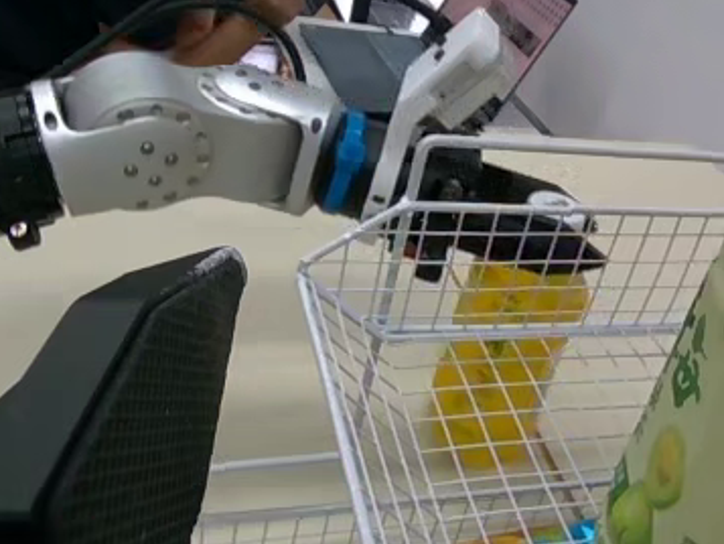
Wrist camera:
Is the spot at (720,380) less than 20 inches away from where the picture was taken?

Yes

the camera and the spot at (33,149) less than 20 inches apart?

Yes

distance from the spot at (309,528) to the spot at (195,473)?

Estimated: 13.0 inches.

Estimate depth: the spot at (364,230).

Approximately 13.0 inches.

